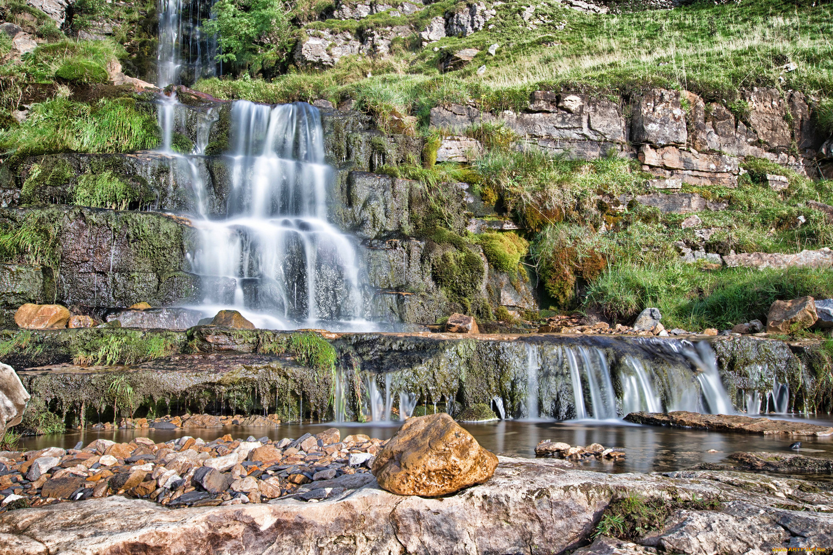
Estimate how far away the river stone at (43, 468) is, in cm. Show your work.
Endpoints: (27, 478), (58, 457)
True size ≈ 21.3 cm
Size in the image = √((58 − 27)² + (478 − 457)²) = 37 px
Focal length ≈ 520 px
Distance from the camera = focal length × true size ÷ size in the image = 520 × 21.3 ÷ 37 = 299.4 cm
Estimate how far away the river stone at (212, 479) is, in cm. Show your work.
Endpoints: (195, 472), (228, 488)
True size ≈ 19.2 cm
Size in the image = √((228 − 195)² + (488 − 472)²) = 37 px
Distance from the camera = focal length × true size ÷ size in the image = 520 × 19.2 ÷ 37 = 269.8 cm
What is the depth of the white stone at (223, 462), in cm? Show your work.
Endpoints: (203, 465), (238, 456)
True size ≈ 20.6 cm
Size in the image = √((238 − 203)² + (465 − 456)²) = 36 px
Distance from the camera = focal length × true size ÷ size in the image = 520 × 20.6 ÷ 36 = 297.6 cm
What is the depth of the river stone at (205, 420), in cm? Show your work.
Endpoints: (183, 423), (223, 423)
True size ≈ 40.1 cm
Size in the image = 223 − 183 = 40 px
Distance from the camera = focal length × true size ÷ size in the image = 520 × 40.1 ÷ 40 = 521.3 cm
